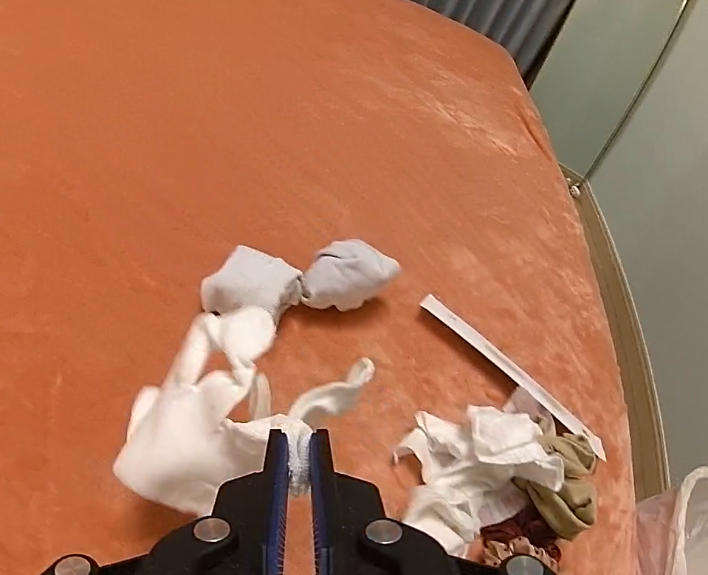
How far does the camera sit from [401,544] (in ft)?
0.252

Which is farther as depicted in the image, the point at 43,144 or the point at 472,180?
the point at 472,180

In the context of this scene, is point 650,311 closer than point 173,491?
No

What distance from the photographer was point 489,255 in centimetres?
48.6

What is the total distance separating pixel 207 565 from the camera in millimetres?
68

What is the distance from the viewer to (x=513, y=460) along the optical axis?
26.0 centimetres

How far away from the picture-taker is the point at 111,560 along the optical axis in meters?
0.188

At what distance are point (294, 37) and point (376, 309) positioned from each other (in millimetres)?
562

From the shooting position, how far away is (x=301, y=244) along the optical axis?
39.1 cm

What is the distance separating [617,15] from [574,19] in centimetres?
22.6

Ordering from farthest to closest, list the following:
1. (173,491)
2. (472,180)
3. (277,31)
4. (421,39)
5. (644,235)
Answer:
(644,235) → (421,39) → (277,31) → (472,180) → (173,491)

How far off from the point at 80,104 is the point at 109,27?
251 mm

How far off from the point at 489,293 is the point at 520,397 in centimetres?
12.7

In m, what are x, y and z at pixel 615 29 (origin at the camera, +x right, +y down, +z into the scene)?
(1.192, -1.155, 1.539)

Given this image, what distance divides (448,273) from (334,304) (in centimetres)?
14.8

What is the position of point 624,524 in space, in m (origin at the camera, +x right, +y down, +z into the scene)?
(0.272, 0.218, 0.340)

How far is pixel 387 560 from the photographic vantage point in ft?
0.240

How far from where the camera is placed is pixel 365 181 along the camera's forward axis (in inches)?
19.03

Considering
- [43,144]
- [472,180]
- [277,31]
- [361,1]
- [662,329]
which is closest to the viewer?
[43,144]

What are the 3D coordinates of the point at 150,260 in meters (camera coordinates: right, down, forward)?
(-0.154, -0.023, 0.322)

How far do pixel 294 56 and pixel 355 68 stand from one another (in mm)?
103

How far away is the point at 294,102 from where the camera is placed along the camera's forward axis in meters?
0.543

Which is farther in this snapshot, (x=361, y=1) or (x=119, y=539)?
(x=361, y=1)
